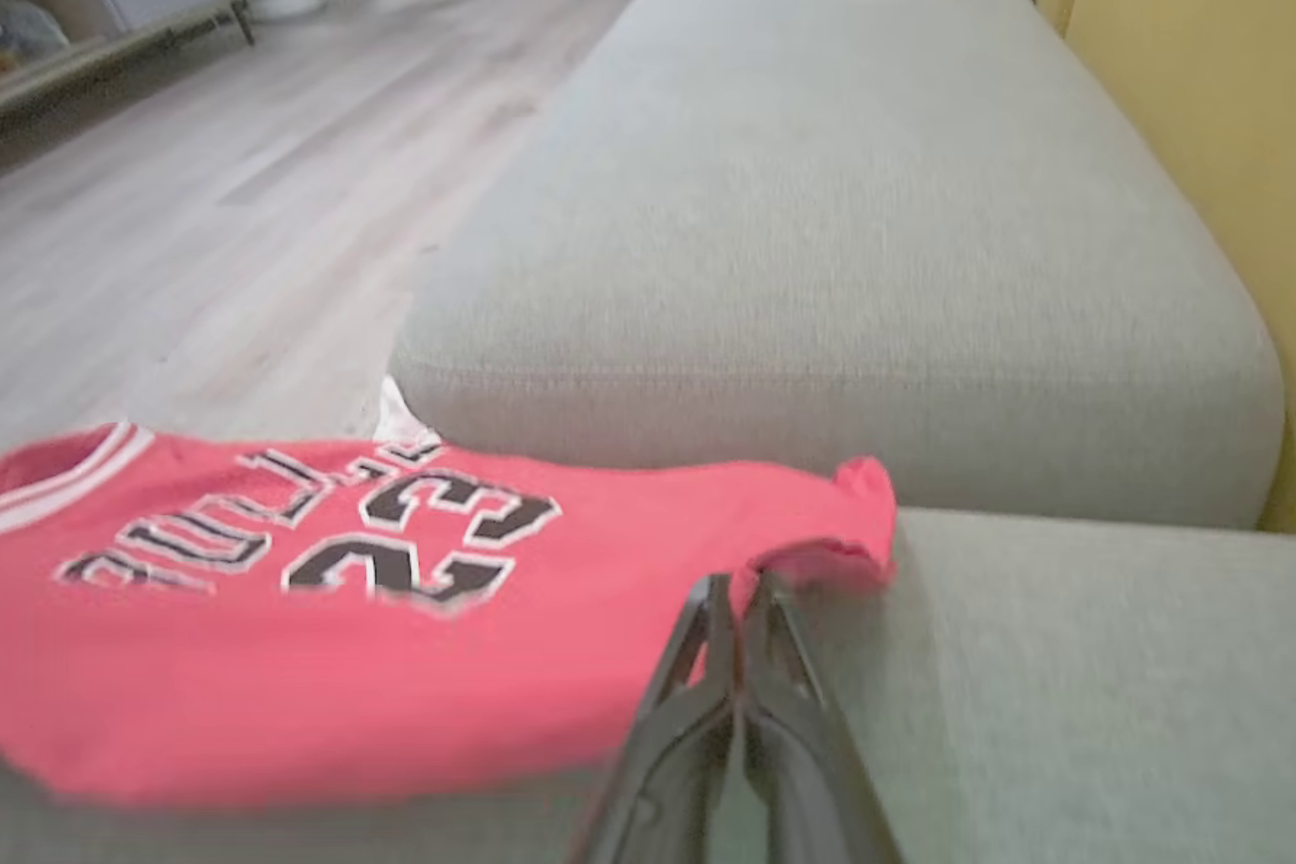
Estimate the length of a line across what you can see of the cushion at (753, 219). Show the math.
True span: about 49.8 cm
Endpoints: (482, 199), (1221, 254)
Apparent span = sqrt((1221 - 482)^2 + (254 - 199)^2) = 741 px
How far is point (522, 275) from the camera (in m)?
0.436
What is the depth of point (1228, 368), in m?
0.385
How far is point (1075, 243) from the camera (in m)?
0.425
